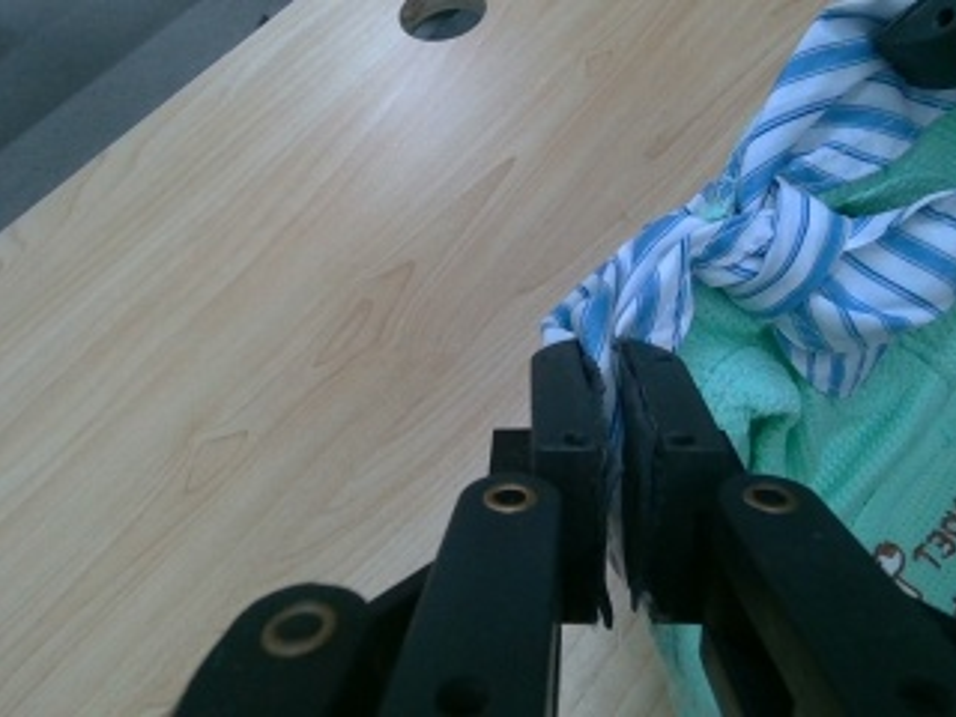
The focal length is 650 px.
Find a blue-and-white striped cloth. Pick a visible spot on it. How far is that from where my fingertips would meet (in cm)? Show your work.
Where the fingertips would meet: at (590, 401), depth ≈ 11.4 cm
Blue-and-white striped cloth: at (849, 279), depth ≈ 11.1 cm
Ahead = object depth - fingertip depth = 11.1 - 11.4 = -0.3 cm
Right of the fingertips ≈ 4.4 cm
Down from the fingertips ≈ -2.1 cm
Straight-line distance = sqrt(ahead^2 + right^2 + down^2) = sqrt((-0.3)^2 + 4.4^2 + (-2.1)^2) = 4.9 cm
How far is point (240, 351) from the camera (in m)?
0.28
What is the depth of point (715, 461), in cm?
7.3
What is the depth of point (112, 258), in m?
0.30
